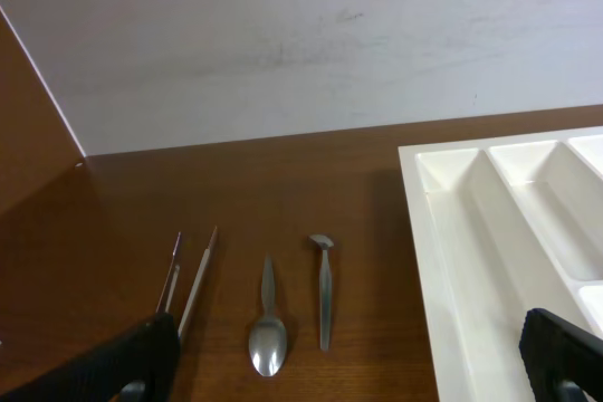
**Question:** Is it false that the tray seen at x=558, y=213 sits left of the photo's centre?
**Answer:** yes

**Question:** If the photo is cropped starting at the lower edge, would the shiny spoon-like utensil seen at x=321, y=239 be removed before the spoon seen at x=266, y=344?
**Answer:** no

